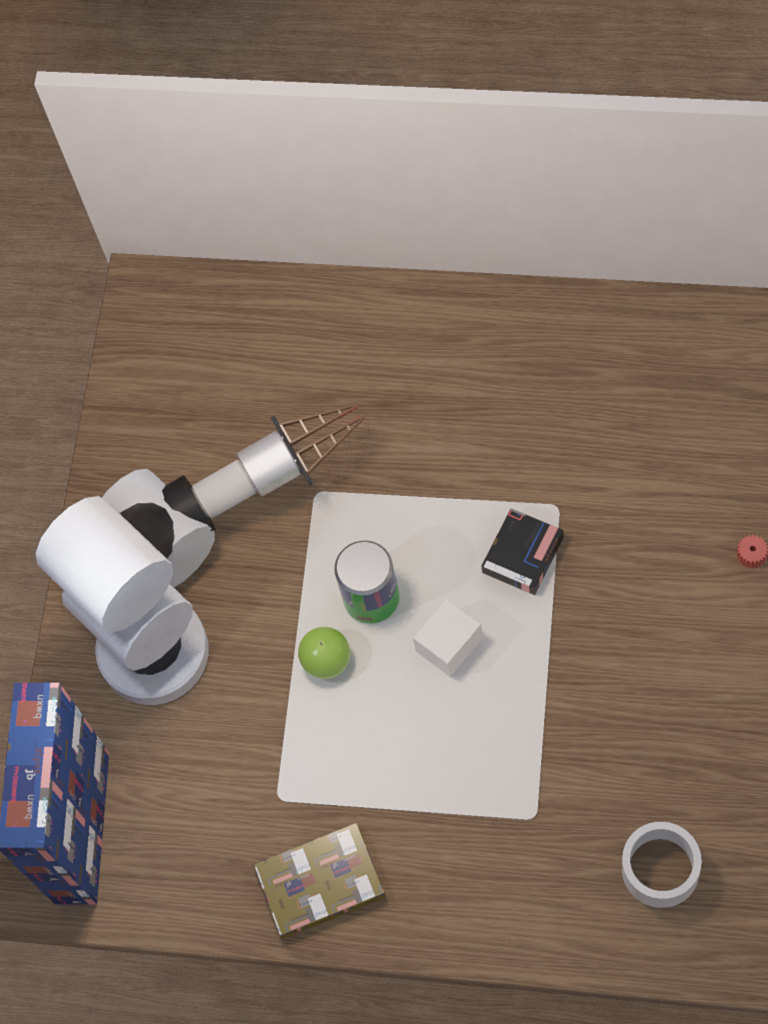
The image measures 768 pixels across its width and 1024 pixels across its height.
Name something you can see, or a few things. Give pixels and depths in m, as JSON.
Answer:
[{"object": "box", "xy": [319, 881], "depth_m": 2.548}]

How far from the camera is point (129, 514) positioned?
253.9cm

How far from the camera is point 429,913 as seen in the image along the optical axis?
8.339 feet

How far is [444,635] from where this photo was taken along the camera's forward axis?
262.7 cm

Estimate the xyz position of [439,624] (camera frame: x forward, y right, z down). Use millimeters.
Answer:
(2634, 70, 142)

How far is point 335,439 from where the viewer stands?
281.2 cm

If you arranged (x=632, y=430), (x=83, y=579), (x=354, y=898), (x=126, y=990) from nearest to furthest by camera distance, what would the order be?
(x=83, y=579)
(x=354, y=898)
(x=632, y=430)
(x=126, y=990)

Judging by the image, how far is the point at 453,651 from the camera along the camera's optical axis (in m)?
2.618

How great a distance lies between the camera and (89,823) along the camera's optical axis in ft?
8.360

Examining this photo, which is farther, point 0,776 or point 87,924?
point 0,776

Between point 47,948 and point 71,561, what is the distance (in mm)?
1325

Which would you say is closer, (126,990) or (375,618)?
(375,618)

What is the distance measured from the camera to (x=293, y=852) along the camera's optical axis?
2.566 meters

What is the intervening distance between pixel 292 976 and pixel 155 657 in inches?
42.18

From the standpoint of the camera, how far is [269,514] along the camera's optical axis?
2.776m

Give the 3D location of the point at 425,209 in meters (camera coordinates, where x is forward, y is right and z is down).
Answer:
(2.759, 0.055, -0.400)

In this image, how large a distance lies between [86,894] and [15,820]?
8.97 inches

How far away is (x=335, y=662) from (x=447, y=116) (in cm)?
69.2
